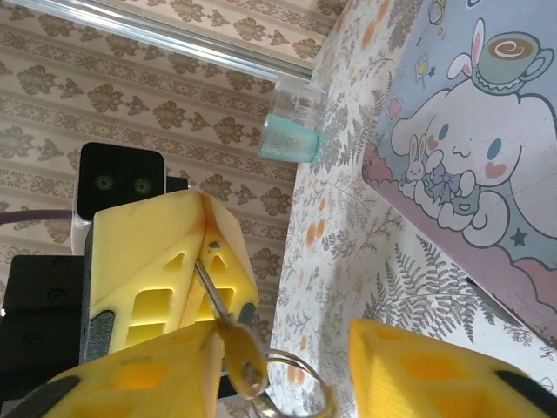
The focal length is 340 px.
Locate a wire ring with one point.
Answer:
(305, 387)

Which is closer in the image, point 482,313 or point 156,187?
point 156,187

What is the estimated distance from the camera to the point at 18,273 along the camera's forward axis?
13.2cm

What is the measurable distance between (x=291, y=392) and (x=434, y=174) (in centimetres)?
42.8

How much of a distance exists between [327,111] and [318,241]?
0.240 meters

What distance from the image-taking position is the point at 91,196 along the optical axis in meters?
0.163

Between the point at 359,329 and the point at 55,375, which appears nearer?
the point at 359,329

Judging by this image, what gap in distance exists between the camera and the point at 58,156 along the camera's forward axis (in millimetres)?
681

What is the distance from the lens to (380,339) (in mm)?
78

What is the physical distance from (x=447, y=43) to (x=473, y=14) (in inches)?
0.65

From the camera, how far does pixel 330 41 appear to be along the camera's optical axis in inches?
26.73

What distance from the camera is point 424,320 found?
251 millimetres

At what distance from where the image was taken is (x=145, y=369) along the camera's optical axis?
72 millimetres

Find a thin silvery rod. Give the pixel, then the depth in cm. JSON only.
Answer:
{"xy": [211, 292], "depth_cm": 9.7}

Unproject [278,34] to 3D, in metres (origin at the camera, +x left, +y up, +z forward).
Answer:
(0.007, 0.383, 0.742)

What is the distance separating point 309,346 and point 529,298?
385mm

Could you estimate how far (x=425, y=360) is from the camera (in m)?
0.072

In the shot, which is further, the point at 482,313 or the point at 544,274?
the point at 482,313

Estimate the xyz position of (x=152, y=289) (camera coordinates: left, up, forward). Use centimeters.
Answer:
(3.5, -2.2, 9.3)

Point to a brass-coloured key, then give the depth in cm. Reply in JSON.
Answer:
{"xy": [246, 366], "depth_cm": 9.8}
